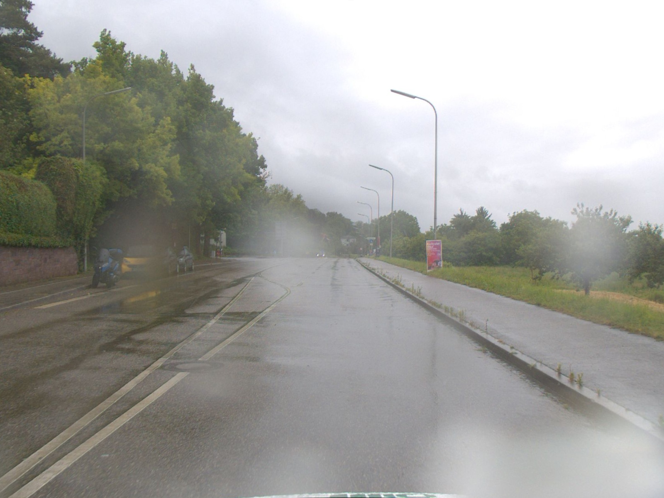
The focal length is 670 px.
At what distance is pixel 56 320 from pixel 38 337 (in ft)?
7.94

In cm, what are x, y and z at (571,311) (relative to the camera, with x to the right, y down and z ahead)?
(487, 121, 1354)

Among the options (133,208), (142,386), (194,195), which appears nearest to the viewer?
(142,386)

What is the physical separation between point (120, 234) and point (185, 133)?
1171 cm

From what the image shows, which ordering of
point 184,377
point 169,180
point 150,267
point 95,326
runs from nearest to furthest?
point 184,377, point 95,326, point 150,267, point 169,180

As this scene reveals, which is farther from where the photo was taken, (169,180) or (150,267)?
(169,180)

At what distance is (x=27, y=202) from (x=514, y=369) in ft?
66.8

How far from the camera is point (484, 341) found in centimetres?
1115

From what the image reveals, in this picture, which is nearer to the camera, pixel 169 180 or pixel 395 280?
pixel 395 280

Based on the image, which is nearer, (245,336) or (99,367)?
(99,367)

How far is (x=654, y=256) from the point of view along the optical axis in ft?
112

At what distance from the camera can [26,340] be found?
35.2 ft

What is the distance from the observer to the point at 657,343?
9379mm

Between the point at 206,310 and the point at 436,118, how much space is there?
21571 millimetres

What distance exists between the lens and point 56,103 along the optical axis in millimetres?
36915

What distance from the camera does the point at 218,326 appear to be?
500 inches

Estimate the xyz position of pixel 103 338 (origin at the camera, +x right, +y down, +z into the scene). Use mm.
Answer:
(-3712, 1382, 10989)

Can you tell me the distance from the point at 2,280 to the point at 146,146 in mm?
17474

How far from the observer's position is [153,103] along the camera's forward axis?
42.7 metres

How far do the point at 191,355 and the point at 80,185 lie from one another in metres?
22.5

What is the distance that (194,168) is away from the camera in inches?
1803

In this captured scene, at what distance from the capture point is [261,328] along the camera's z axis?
12325 millimetres

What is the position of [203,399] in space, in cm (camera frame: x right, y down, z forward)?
(-129, 145, 679)
